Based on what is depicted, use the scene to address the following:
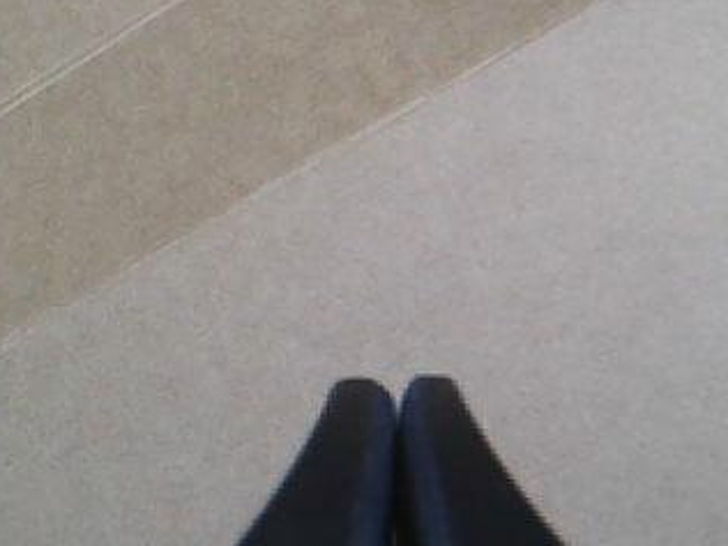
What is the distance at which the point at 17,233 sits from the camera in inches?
14.04

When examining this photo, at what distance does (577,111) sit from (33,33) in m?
0.194

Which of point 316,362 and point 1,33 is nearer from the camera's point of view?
point 316,362

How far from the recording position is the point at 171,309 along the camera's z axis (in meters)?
0.327

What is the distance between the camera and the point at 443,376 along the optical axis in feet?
0.936

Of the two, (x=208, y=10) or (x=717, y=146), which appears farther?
(x=208, y=10)

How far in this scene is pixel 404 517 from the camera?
0.100 metres

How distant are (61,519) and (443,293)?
12.2 centimetres

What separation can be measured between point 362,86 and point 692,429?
128 millimetres

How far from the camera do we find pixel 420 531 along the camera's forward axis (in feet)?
0.302

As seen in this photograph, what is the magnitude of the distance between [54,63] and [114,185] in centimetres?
5.6

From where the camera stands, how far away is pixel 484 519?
0.299 ft

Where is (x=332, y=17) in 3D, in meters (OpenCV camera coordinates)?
(-0.009, -0.075, 0.328)

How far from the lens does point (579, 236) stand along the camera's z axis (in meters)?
0.282

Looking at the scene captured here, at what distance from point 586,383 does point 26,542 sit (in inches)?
6.29

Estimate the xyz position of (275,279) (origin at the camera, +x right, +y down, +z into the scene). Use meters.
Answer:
(-0.024, 0.002, 0.315)

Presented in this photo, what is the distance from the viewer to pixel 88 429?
32.5 cm

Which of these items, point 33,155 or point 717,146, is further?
point 33,155

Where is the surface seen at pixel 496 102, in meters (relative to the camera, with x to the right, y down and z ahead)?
(0.035, -0.045, 0.300)

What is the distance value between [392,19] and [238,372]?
108 millimetres

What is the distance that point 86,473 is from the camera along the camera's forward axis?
0.321 m
